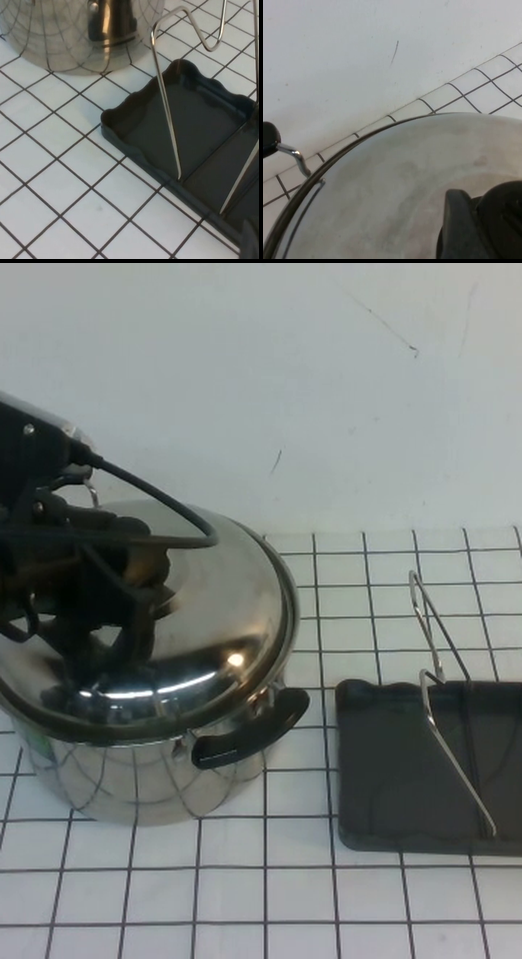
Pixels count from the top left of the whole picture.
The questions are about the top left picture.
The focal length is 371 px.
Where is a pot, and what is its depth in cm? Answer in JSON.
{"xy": [67, 30], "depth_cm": 38.5}
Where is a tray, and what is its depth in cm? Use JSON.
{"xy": [142, 125], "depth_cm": 40.3}
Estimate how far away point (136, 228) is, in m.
0.334
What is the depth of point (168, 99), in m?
0.429
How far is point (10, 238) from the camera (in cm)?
32.3
